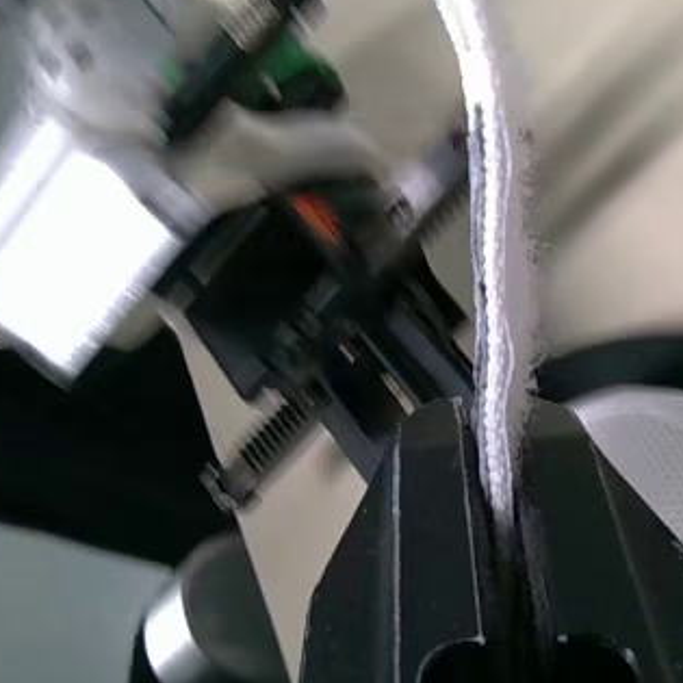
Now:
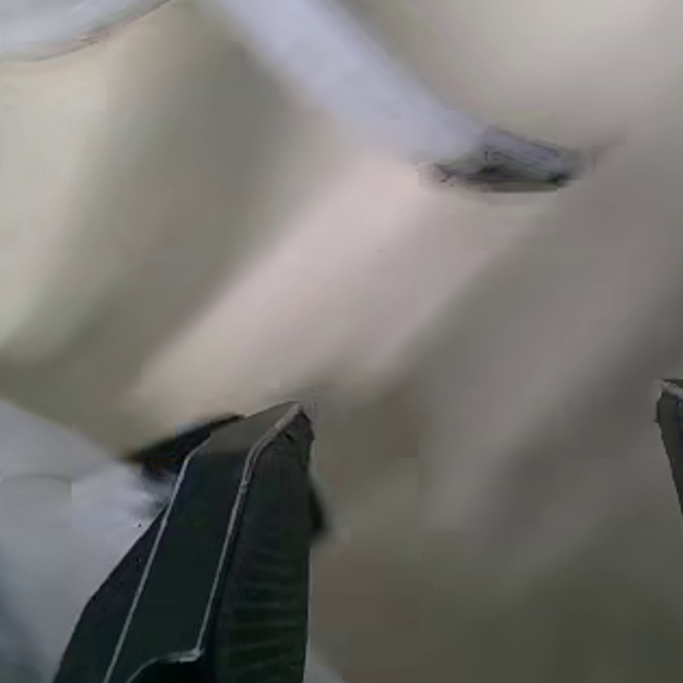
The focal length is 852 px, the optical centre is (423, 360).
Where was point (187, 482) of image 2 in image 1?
on the gripper
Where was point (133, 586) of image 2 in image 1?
on the gripper
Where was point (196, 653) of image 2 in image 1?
on the gripper
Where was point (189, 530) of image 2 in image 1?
on the gripper
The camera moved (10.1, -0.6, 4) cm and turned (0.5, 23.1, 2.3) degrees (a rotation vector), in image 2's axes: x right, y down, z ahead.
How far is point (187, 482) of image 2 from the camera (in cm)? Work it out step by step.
Same point in image 1: it moves with the camera, so can't triangulate
Depth by eye ≈ 7.6 cm
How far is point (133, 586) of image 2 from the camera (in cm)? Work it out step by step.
Same point in image 1: it moves with the camera, so can't triangulate
Depth by eye ≈ 6.7 cm
